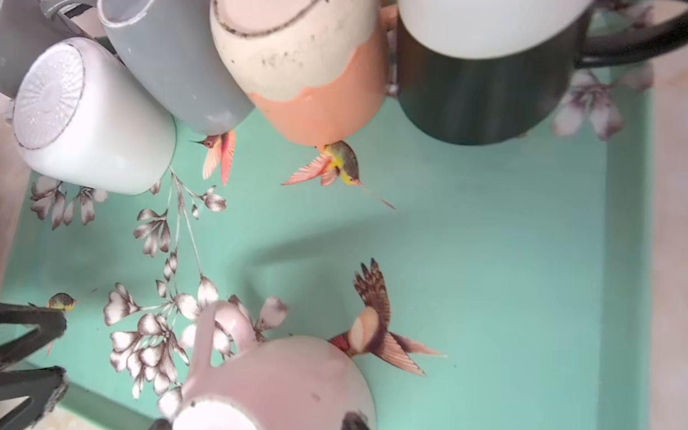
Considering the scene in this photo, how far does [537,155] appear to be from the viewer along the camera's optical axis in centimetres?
23.3

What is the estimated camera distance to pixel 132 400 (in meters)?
0.25

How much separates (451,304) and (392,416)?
6.7cm

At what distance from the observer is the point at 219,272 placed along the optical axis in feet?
0.85

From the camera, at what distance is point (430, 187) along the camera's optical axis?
0.794 feet

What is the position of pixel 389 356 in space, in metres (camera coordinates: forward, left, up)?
(0.224, -0.023, -0.076)

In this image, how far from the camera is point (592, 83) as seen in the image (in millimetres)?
236

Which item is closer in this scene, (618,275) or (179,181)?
(618,275)

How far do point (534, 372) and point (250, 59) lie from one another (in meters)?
0.20

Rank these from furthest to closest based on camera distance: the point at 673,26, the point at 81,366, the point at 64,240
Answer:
the point at 64,240
the point at 81,366
the point at 673,26

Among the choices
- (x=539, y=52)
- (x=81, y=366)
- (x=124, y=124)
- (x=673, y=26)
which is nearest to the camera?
(x=539, y=52)

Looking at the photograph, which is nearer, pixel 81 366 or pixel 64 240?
pixel 81 366

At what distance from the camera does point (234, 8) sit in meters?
0.19

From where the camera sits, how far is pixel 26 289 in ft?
0.99

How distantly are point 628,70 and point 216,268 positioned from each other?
0.26 m

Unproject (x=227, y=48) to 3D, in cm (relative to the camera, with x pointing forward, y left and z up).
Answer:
(18.8, 6.2, 8.1)

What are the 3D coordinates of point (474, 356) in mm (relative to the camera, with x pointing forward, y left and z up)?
(216, -64, -69)

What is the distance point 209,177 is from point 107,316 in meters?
0.14

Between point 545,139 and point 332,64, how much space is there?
0.410 ft

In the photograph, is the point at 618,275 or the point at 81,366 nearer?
the point at 618,275

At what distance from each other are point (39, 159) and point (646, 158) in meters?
0.34

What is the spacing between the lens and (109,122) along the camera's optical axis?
22.0cm

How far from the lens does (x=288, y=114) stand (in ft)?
0.73
